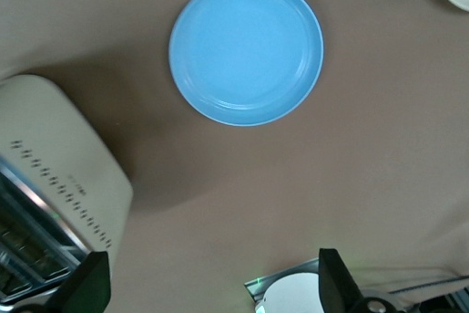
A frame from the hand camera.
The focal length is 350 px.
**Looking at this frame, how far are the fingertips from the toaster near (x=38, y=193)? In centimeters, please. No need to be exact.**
27

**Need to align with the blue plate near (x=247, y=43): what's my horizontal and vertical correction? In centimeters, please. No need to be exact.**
2 right; 14 up

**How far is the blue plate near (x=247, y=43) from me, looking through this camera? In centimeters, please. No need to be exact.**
46

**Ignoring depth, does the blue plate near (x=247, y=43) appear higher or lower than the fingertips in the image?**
higher

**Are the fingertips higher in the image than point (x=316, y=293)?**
yes

